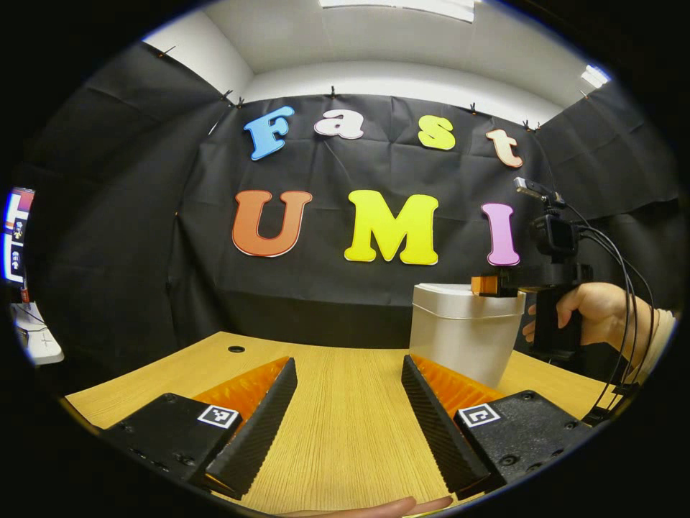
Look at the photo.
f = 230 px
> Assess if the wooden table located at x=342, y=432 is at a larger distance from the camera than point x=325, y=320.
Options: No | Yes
No
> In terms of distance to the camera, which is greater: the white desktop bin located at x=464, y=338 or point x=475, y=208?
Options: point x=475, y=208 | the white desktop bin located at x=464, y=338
point x=475, y=208
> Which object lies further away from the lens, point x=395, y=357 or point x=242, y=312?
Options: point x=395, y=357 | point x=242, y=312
point x=242, y=312
